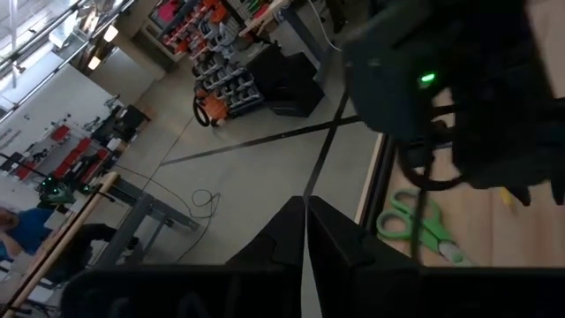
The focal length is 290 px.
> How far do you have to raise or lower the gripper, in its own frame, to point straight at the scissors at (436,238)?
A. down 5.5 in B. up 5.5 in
A.
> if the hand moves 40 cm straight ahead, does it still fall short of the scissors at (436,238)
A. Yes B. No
B.
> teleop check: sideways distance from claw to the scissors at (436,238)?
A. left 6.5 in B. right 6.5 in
B.
